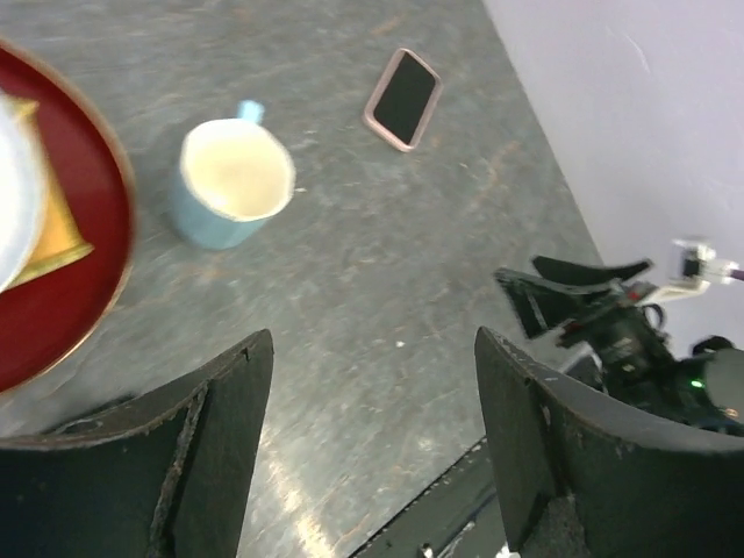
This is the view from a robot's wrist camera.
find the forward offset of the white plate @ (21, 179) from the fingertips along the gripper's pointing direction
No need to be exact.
6 inches.
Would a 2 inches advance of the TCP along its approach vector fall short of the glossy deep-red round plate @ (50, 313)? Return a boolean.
True
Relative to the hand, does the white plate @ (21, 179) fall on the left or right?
Left.
